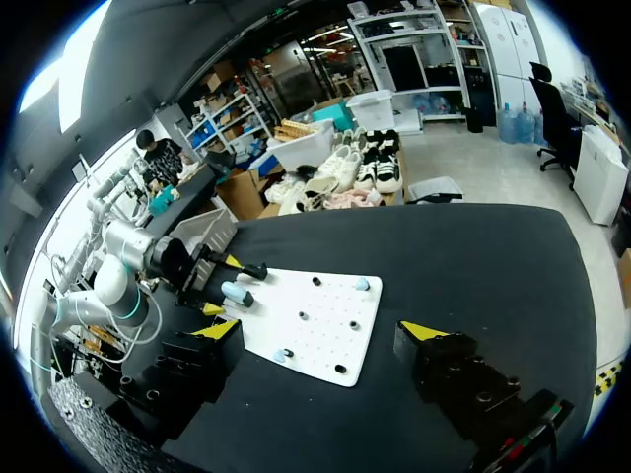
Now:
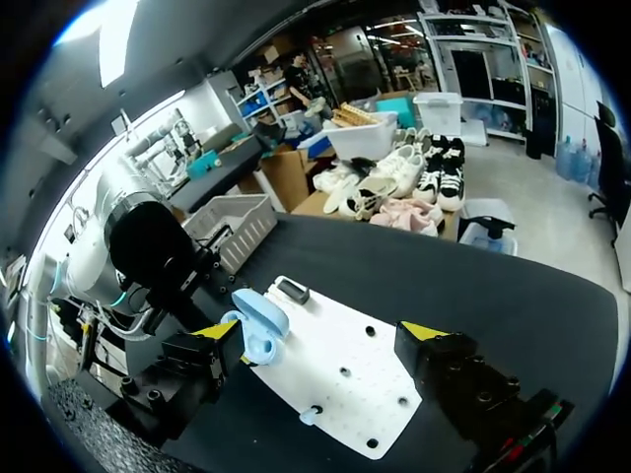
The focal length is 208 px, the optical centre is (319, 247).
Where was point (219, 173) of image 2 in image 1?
[179, 205]
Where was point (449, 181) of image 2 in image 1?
[384, 168]
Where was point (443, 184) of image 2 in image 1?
[379, 172]
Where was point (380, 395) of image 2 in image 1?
[336, 328]
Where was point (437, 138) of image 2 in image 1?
[370, 134]
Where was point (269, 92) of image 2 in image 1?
[215, 119]
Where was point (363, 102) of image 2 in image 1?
[302, 115]
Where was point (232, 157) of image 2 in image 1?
[189, 187]
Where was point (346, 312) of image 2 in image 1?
[297, 275]
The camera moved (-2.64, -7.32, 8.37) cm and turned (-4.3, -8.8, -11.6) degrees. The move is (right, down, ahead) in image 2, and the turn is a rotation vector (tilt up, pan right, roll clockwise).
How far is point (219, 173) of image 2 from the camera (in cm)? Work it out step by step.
Same point in image 1: (179, 205)
Lens distortion: too large to triangulate
Depth ≈ 141.7 cm
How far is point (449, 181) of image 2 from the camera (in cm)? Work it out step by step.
Same point in image 1: (384, 168)
Lens distortion: too large to triangulate
Depth ≈ 64.1 cm
